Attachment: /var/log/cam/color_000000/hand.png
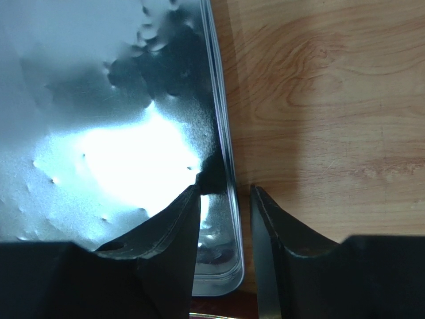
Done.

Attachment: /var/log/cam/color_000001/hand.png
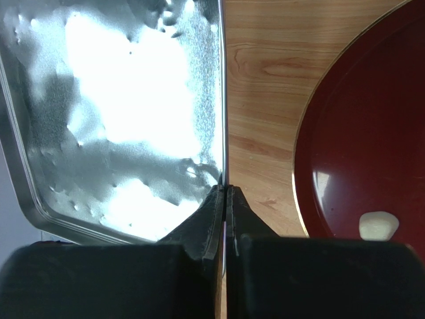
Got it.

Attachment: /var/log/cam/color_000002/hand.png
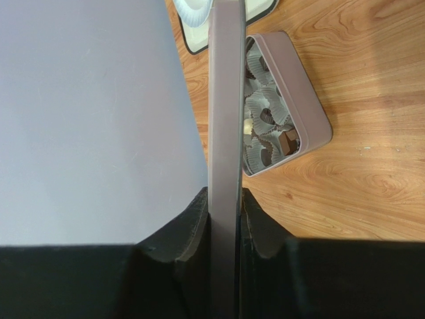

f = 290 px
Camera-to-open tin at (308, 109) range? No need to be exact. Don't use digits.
Thirty-eight centimetres.
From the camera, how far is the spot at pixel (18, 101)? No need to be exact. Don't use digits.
Sixty-eight centimetres.
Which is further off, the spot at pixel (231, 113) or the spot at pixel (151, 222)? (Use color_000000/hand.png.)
The spot at pixel (231, 113).
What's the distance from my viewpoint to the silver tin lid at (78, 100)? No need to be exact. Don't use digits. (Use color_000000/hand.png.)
Fifteen centimetres.
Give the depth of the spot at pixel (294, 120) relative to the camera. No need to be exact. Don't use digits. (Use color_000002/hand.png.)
Thirty-six centimetres.
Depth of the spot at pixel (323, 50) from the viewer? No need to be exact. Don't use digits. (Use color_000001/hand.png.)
Twenty-eight centimetres.
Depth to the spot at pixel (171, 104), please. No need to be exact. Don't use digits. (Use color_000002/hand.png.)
Eighty-three centimetres.
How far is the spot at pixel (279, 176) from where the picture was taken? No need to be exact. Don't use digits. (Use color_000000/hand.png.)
Fourteen centimetres.
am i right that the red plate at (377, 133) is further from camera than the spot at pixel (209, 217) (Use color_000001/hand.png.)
Yep.
